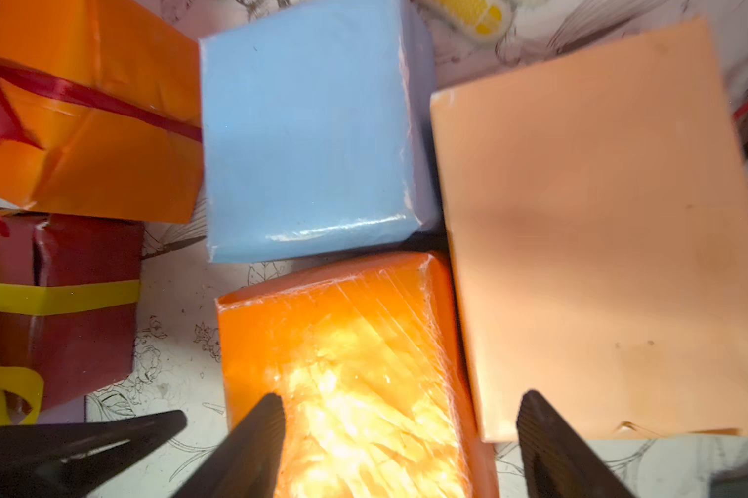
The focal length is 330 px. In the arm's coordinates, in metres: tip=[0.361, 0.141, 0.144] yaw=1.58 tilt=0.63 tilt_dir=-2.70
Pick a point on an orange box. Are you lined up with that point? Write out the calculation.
Orange box: pixel (343, 336)
Where the gripper would land if lowered straight down: (438, 355)
Error right in the image ≈ -0.049 m
Error up in the image ≈ 0.004 m
Image right, in the arm's axes = (cos(yaw), sin(yaw)) = (cos(1.58), sin(1.58)) = (-0.009, 1.000)
Image up, in the arm's axes = (-sin(yaw), cos(yaw)) = (-1.000, -0.009)
Move = error right × image right + error up × image up = -0.049 × (-0.009, 1.000) + 0.004 × (-1.000, -0.009) = (-0.004, -0.049) m
Goal = tip + move = (0.361, 0.141) + (-0.004, -0.049) = (0.357, 0.092) m
Length of the move = √((-0.004)² + (-0.049)²) = 0.049 m
Lined up (within 0.02 m)? 0.049 ≥ 0.02, so no
